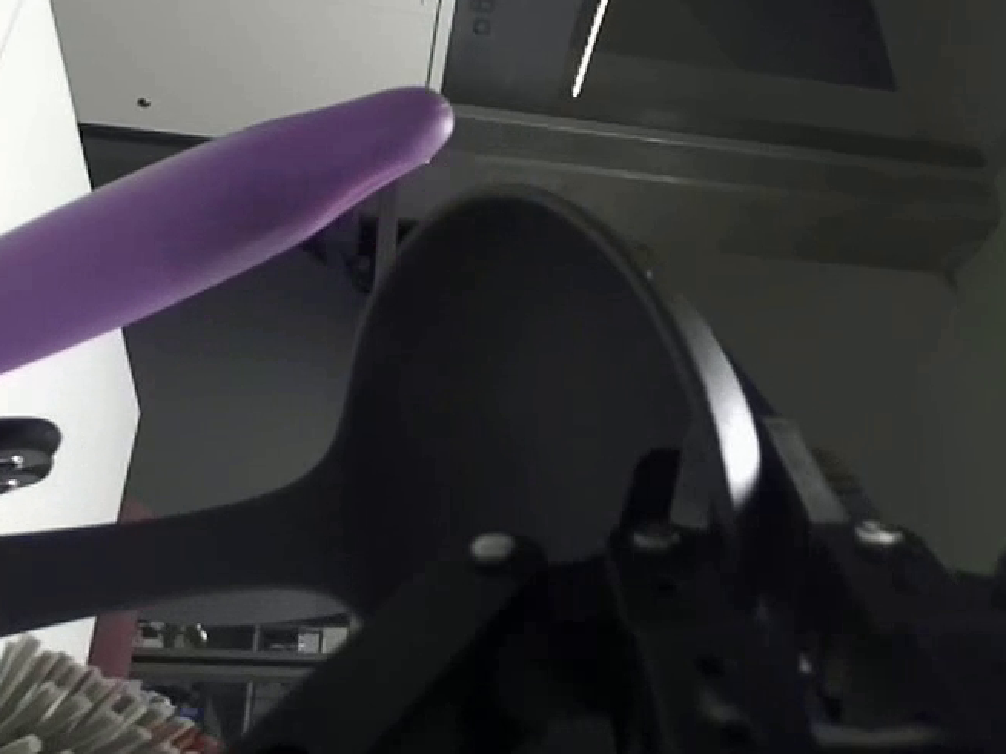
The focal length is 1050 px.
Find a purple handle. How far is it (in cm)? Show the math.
Position in the image: (162, 234)
Endpoints: (45, 215), (99, 334)
Apparent size = sqrt((99 - 45)^2 + (334 - 215)^2) = 131 px
Actual size: about 2.3 cm
Depth = focal length * actual size / apparent size = 1050 * 2.3 / 131 = 18.4 cm
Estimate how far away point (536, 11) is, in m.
2.518
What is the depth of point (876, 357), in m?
3.276
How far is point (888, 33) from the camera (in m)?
3.453
